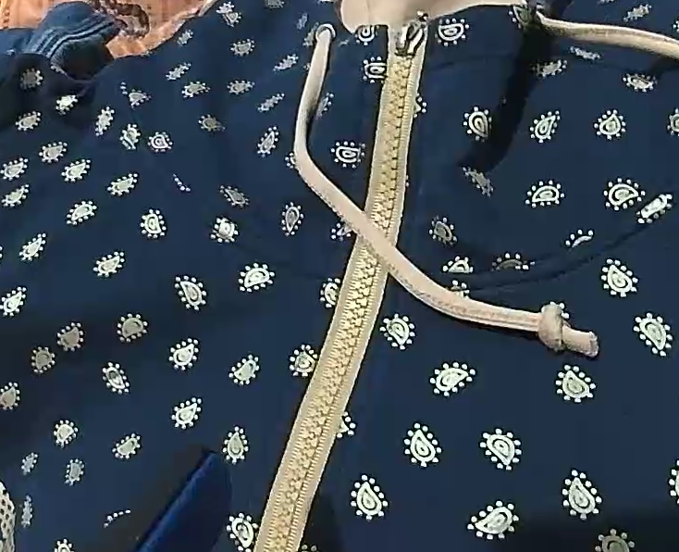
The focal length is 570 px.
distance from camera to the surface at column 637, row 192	6 inches
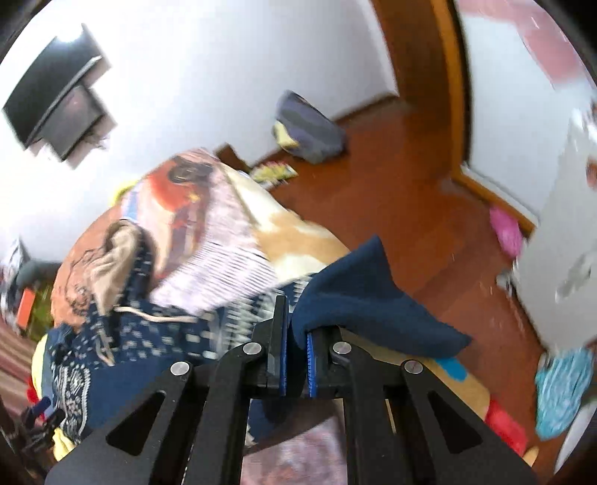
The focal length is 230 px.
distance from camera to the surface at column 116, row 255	15 inches
